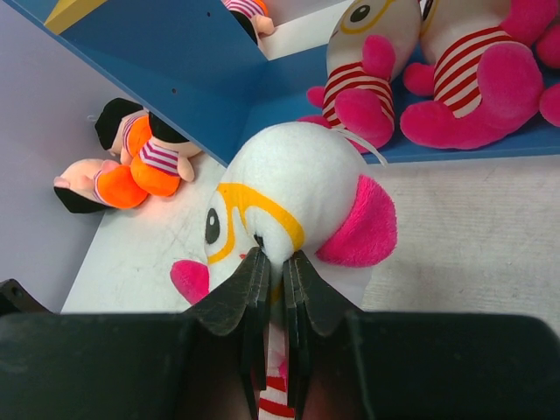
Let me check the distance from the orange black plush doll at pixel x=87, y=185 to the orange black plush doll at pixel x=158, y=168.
0.159 metres
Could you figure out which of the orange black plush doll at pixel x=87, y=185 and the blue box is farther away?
the orange black plush doll
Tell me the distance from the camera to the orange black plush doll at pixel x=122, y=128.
0.635 metres
